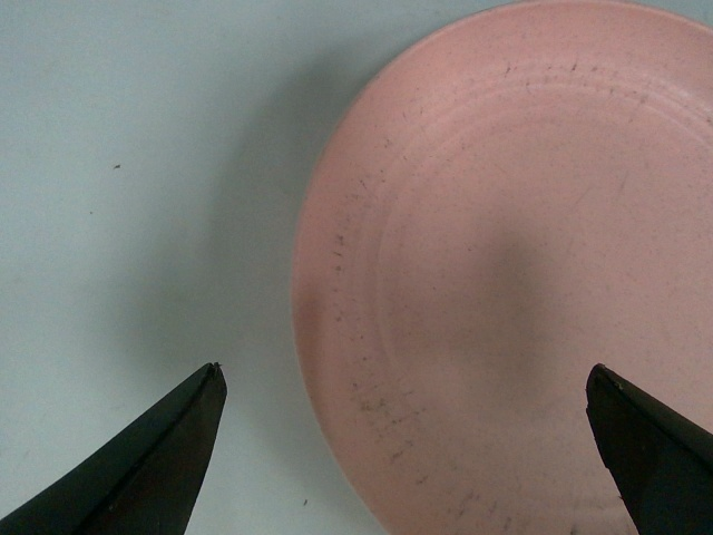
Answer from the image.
Tell which is farther away: pixel x=372, y=477 or pixel x=432, y=227. Format: JSON
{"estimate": "pixel x=432, y=227"}
Find the distance between pixel x=323, y=496 and the camera. Answer in millimetres. Format: JSON
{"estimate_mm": 163}
How far is pixel x=119, y=513 from me, looking through this camera (millimetres)? Format: JSON
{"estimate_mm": 65}
